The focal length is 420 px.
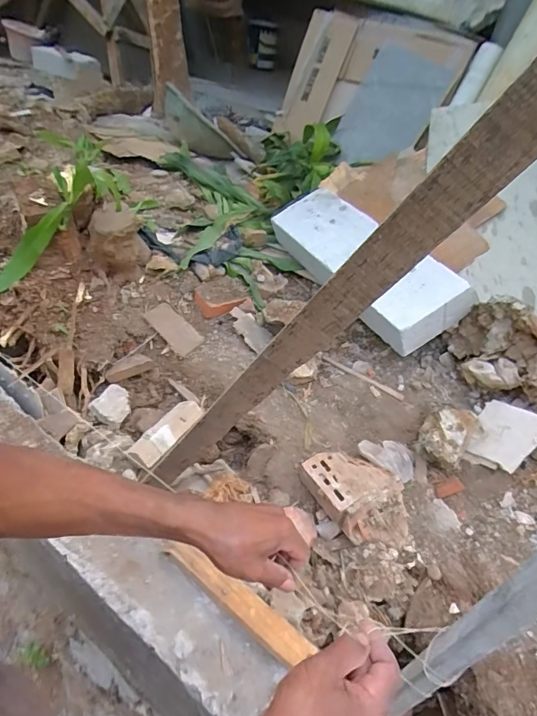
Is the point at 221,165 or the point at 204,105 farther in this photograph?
the point at 204,105

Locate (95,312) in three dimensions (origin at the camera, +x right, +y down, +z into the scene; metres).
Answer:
(-0.403, -0.107, 0.979)

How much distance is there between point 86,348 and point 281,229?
62.1 cm

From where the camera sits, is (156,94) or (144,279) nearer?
(144,279)

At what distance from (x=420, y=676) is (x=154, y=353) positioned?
791mm

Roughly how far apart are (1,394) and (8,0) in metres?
2.027

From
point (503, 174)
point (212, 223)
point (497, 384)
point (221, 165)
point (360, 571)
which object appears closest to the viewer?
point (503, 174)

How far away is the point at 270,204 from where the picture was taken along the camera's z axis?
128.9cm

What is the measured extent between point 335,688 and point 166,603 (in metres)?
0.375

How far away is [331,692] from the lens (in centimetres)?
33.3

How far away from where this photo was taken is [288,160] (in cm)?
140.6

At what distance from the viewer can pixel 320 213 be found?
1164mm

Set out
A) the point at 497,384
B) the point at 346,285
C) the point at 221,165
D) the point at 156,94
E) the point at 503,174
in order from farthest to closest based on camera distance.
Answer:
the point at 156,94 > the point at 221,165 > the point at 497,384 > the point at 346,285 > the point at 503,174

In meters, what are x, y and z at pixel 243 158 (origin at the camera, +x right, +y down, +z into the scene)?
(-0.094, -0.747, 1.572)

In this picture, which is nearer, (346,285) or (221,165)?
(346,285)

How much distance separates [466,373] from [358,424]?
26.8 cm

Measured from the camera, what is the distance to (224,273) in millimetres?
1118

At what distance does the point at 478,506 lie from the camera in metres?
0.773

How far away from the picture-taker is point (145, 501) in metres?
0.411

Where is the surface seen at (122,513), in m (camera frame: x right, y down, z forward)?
(-0.140, 0.149, 0.403)

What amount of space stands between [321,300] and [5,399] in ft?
2.707

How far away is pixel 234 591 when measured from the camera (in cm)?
61.8

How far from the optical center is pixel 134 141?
1447 millimetres
